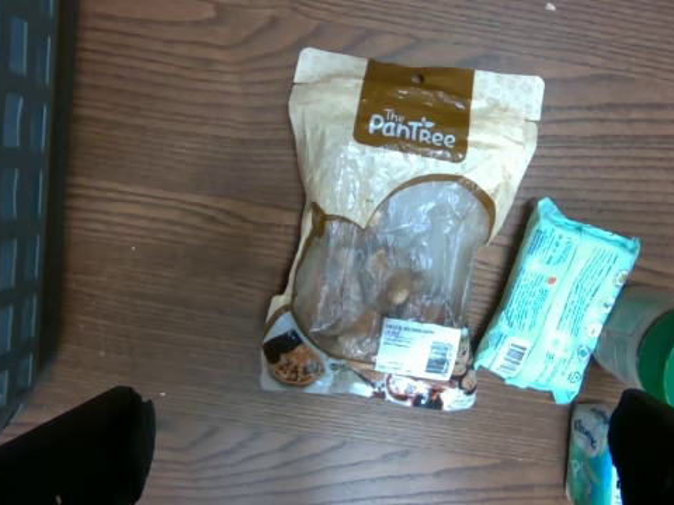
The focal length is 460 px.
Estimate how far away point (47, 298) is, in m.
0.283
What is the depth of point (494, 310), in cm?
32.1
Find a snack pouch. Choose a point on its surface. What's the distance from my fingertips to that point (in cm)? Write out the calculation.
Where the fingertips would meet: at (363, 415), depth ≈ 9.5 cm
Snack pouch: at (416, 135), depth ≈ 27.8 cm
Ahead = object depth − fingertip depth = 27.8 − 9.5 = 18.3 cm
Right of the fingertips ≈ 3.0 cm
Down from the fingertips ≈ -10.6 cm
Straight-line distance = √(ahead² + right² + down²) = √(18.3² + 3.0² + (-10.6)²) = 21.4 cm
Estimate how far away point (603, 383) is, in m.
0.332
